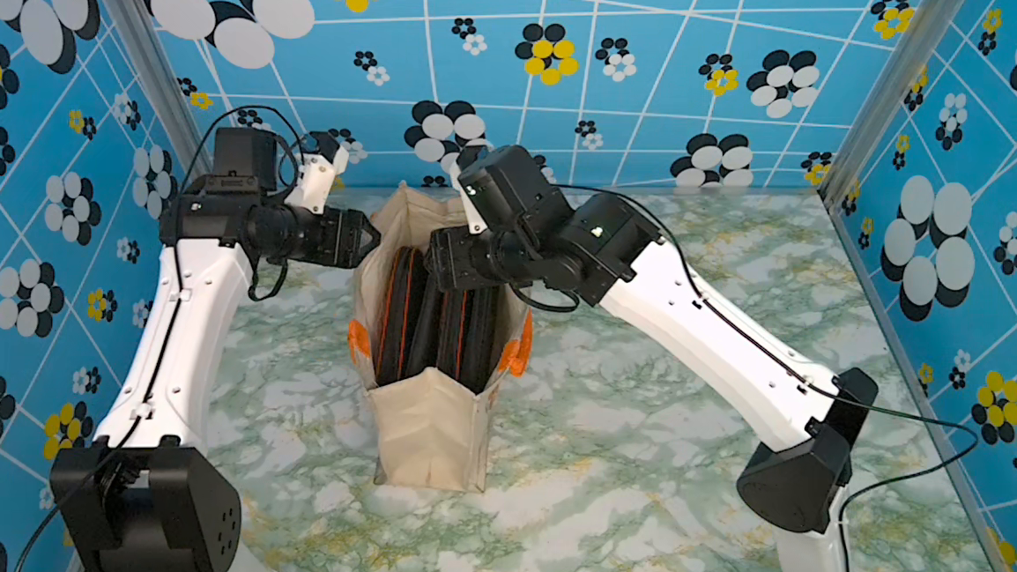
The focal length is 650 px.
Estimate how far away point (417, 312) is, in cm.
85.9
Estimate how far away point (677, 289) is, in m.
0.506
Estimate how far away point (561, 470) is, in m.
0.896
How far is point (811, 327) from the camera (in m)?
1.035
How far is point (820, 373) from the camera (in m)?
0.491
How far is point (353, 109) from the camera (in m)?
1.140
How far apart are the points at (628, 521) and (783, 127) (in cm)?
73.1
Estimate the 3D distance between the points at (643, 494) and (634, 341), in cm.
24.1
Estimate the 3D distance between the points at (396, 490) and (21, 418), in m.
0.462
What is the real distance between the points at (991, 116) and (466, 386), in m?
0.804
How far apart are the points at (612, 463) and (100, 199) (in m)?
0.809
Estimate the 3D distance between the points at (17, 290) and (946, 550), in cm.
119.1
